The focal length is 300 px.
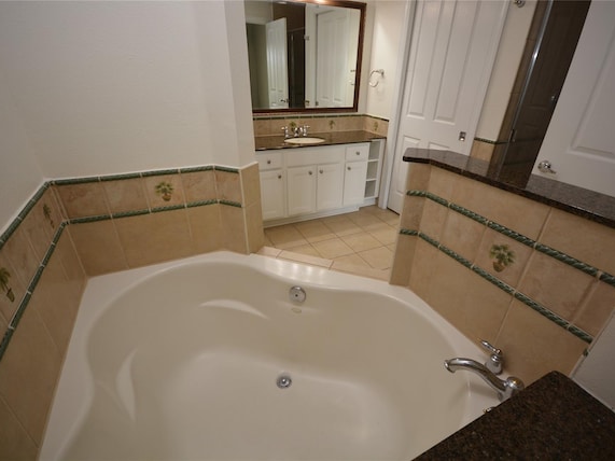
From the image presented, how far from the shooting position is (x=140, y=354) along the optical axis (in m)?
1.26

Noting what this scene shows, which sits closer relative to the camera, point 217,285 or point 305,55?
point 217,285

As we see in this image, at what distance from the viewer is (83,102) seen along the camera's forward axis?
1110 millimetres

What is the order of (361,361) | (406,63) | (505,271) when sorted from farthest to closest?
1. (406,63)
2. (361,361)
3. (505,271)

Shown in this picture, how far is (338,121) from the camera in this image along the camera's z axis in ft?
9.66

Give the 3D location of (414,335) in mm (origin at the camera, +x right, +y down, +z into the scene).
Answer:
(427, 418, 1181)

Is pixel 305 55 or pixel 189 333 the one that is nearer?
pixel 189 333

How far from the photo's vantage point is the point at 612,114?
1293 millimetres

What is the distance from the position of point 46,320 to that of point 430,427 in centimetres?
127

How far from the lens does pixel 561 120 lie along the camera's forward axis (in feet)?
4.84

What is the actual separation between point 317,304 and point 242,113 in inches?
35.2

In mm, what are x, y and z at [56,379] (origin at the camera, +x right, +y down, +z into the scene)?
(-731, 437, 910)

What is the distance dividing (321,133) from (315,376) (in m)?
2.19

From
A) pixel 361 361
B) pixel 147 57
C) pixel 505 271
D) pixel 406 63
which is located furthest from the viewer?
pixel 406 63

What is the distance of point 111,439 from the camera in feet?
2.97

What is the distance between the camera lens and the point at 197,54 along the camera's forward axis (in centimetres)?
117

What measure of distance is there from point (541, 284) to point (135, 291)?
147cm

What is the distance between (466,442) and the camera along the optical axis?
0.46 meters

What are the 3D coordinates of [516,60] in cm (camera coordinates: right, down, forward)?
(123, -99, 171)

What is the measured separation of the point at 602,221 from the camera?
0.65 m

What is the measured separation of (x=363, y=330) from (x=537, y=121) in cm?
215

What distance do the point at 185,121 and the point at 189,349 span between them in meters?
1.06

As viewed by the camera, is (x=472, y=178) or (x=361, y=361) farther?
(x=361, y=361)
